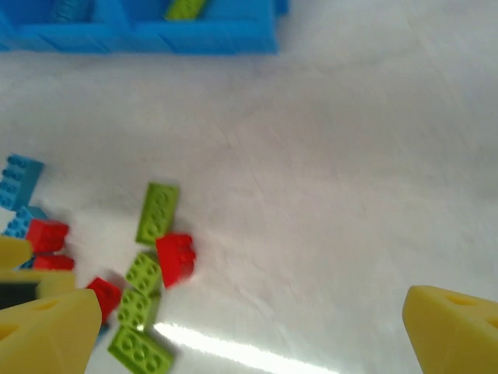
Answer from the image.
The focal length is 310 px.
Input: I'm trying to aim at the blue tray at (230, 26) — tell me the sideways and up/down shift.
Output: Left by 0.016 metres, then up by 0.081 metres
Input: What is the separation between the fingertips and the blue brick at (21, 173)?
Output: 0.373 metres
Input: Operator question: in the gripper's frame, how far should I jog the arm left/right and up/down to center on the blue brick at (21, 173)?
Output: Left by 0.264 metres, then down by 0.068 metres
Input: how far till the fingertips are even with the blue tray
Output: 0.235 metres
